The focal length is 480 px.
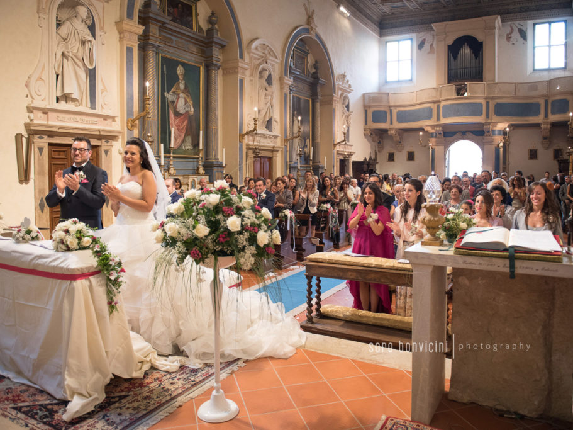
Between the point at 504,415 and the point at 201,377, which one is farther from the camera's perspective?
the point at 201,377

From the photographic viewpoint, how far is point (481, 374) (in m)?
3.20

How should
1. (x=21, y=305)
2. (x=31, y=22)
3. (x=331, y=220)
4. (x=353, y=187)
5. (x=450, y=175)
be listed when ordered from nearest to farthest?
(x=21, y=305) < (x=31, y=22) < (x=331, y=220) < (x=353, y=187) < (x=450, y=175)

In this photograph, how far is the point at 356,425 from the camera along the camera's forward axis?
116 inches

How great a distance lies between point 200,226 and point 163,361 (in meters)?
1.53

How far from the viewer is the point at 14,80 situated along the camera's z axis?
6.88 m

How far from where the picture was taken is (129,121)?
8.74 meters

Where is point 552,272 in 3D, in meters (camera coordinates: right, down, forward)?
(1.44, 0.31, 2.56)

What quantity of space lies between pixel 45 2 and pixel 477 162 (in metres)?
21.8

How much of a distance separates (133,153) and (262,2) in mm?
9881

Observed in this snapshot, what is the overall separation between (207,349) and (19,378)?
1.37 metres

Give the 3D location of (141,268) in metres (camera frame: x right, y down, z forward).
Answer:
(-1.23, 0.45, 4.04)

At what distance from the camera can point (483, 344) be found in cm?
318

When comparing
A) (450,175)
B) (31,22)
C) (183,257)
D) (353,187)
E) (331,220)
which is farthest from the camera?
(450,175)

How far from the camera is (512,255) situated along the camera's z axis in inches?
104

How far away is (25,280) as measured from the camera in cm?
344

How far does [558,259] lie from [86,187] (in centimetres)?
386

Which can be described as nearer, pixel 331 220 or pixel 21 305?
pixel 21 305

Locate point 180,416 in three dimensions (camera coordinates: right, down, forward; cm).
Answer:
(-68, 130, 307)

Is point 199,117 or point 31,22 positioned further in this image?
point 199,117

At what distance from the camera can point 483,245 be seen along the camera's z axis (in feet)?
9.02

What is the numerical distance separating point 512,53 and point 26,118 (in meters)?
19.5

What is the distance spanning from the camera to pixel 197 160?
11.2 m
